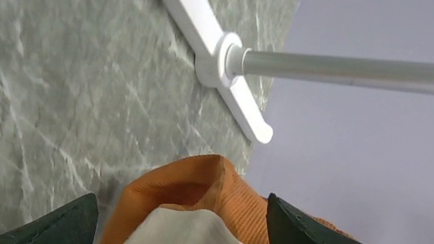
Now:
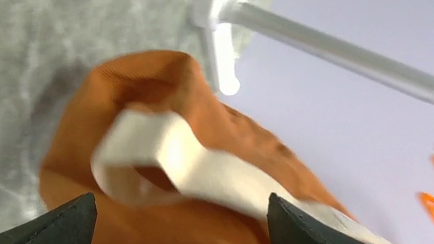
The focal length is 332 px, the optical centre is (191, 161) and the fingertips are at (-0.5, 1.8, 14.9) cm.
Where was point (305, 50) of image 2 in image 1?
[331, 81]
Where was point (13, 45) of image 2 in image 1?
[1, 178]
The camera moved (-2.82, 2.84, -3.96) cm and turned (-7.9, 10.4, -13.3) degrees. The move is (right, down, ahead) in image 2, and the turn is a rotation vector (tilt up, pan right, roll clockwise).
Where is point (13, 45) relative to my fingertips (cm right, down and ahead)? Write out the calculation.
In image 1: (1, 178)
Lens distortion: small
Without the rotation = (1, 178) rotated by (7.9, -10.4, 13.3) degrees = (-85, 73)
Disparity in x = -85 − 13 = -98 px
Pixels from centre = -85 − 191 = -276 px
Depth = (focal length × move right − pixels from centre × move ahead) / disparity = (332 × (-2.82) − (-276) × (-3.96)) / (-98) = (-936.24 − 1092.96) / (-98) = -2029.2 / (-98) = 20.7 cm
Right of the camera = (x − centre x) × depth / focal length = (13 − 191) × 20.7 / 332 = -11.1 cm
Down from the camera = (y − centre y) × depth / focal length = (45 − 161) × 20.7 / 332 = -7.2 cm
From the fingertips = (right, down, depth) − fingertips = (-11.1, -7.2, 20.7) − (-0.5, 1.8, 14.9) = (-10.6, -9.0, 5.8) cm
Between the fingers? no
